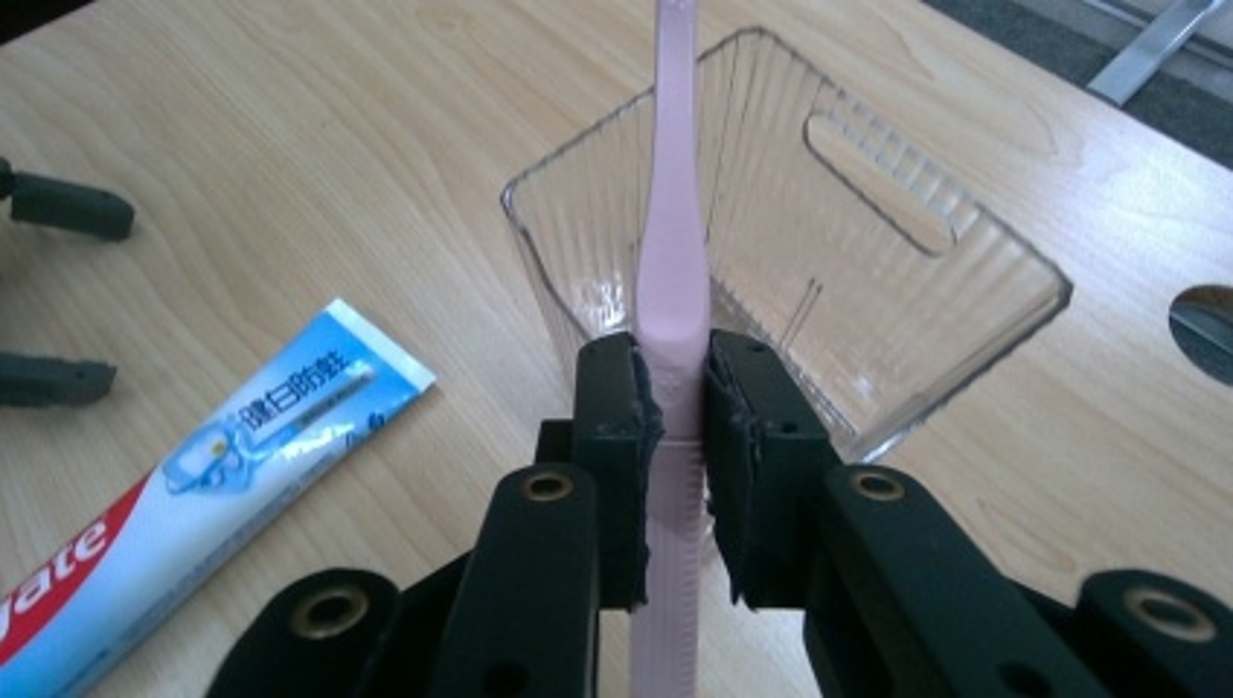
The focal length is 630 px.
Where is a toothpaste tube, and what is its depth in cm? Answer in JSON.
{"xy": [341, 382], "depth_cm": 24.5}
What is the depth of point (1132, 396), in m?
0.25
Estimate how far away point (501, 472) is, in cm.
24.1
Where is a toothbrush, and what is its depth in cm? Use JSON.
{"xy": [673, 274], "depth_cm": 9.4}
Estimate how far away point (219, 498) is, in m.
0.21
